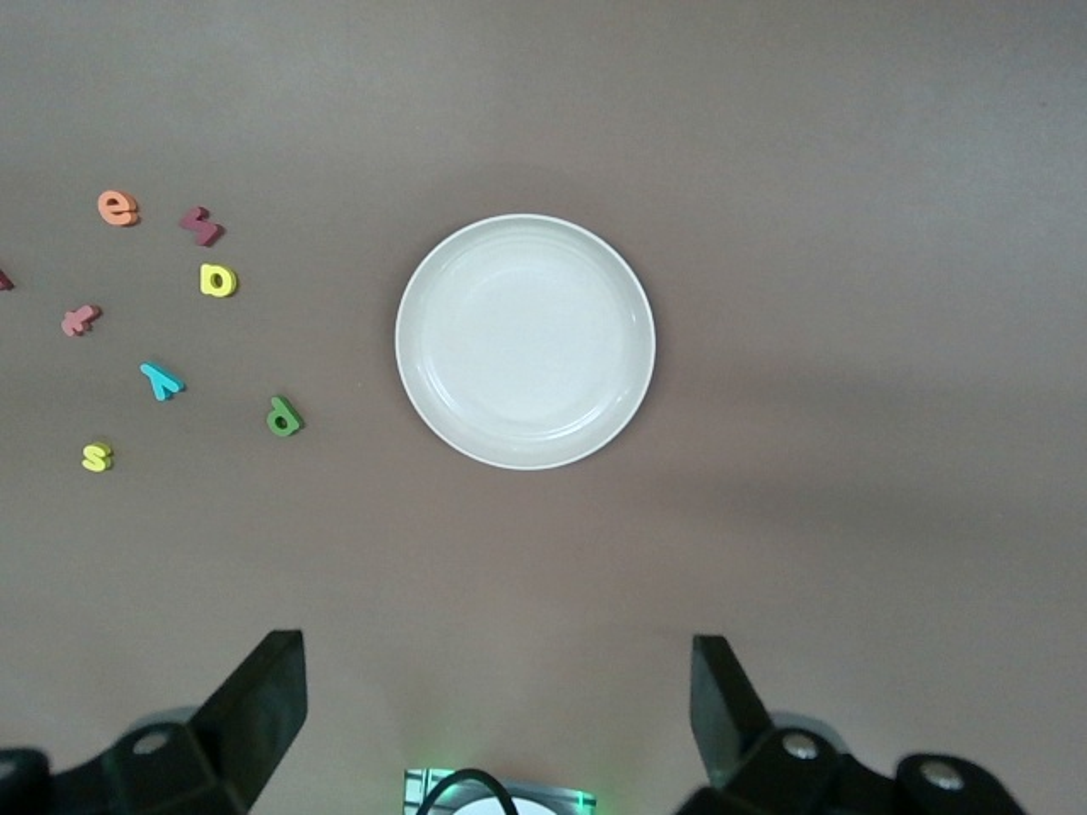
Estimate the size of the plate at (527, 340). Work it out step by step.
True size ≈ 19.7 cm
Edge pixels: (396, 342), (654, 342)
Apparent size = 654 − 396 = 258 px
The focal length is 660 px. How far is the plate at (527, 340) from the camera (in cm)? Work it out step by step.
Distance from the camera = focal length × true size / apparent size = 660 × 19.7 / 258 = 50.4 cm
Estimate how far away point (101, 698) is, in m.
0.67
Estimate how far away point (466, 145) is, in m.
0.48
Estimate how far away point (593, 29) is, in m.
0.46
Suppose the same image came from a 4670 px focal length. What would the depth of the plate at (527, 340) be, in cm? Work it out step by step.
Distance from the camera = focal length × true size / apparent size = 4670 × 19.7 / 258 = 356.6 cm
